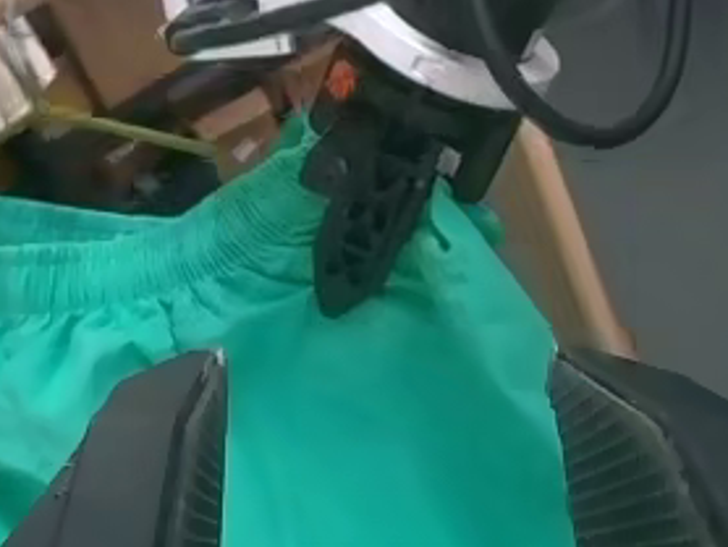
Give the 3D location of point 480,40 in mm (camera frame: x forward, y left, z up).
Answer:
(293, -32, 65)

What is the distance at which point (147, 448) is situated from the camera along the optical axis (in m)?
0.077

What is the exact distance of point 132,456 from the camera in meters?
0.076

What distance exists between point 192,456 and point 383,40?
23.2 cm

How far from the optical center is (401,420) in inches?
13.86

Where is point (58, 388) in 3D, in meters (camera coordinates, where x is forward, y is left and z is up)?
(0.320, 0.096, -0.036)

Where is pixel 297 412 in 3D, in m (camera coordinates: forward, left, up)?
(0.351, 0.023, -0.047)

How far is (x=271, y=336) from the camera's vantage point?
344mm

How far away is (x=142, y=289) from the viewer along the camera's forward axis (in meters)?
0.337

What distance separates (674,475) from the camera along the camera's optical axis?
75 mm

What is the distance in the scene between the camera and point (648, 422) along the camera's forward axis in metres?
0.080

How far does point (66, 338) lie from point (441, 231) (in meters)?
0.127

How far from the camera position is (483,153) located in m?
0.329

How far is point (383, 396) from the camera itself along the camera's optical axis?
35.2cm

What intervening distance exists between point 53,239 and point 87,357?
4.8cm

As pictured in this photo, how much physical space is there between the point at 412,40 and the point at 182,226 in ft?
0.328
